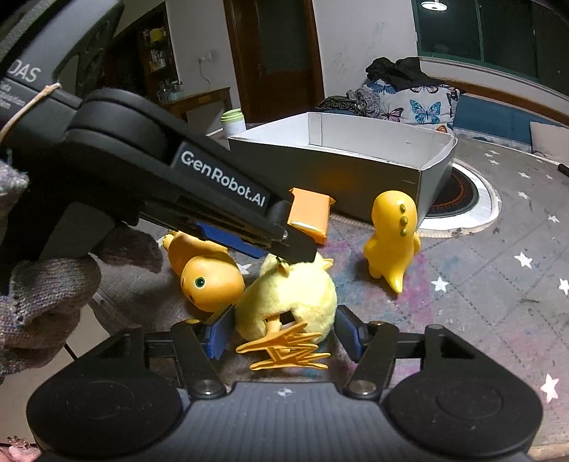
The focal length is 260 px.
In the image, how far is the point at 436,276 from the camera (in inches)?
7.76

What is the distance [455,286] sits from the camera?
185 millimetres

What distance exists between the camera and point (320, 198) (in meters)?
0.268

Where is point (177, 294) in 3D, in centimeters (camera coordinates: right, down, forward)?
(-9.5, 4.4, 22.3)

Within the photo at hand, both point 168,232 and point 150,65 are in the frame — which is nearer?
point 168,232

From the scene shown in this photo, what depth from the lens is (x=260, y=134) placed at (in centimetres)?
40.6

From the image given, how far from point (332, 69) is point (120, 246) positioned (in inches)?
88.30

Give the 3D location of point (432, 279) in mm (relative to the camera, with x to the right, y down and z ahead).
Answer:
(125, 28, 196)

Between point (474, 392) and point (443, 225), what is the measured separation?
25.4 cm

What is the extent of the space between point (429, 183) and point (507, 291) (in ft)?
0.419

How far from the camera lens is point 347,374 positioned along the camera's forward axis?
0.481 feet

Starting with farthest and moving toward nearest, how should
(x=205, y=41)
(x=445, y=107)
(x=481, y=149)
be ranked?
(x=205, y=41) > (x=445, y=107) > (x=481, y=149)

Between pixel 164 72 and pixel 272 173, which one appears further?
pixel 164 72

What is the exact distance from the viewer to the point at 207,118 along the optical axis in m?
2.618

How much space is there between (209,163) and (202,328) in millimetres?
65

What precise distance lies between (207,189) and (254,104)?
106.88 inches

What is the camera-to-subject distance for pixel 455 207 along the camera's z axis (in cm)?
28.2

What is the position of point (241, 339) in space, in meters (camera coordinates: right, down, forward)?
(-0.030, 0.066, 0.177)

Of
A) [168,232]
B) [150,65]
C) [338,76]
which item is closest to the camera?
[168,232]

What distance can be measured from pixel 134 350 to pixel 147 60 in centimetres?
385.3

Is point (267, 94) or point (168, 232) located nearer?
point (168, 232)

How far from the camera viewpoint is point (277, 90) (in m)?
2.281

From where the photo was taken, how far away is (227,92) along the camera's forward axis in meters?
2.295
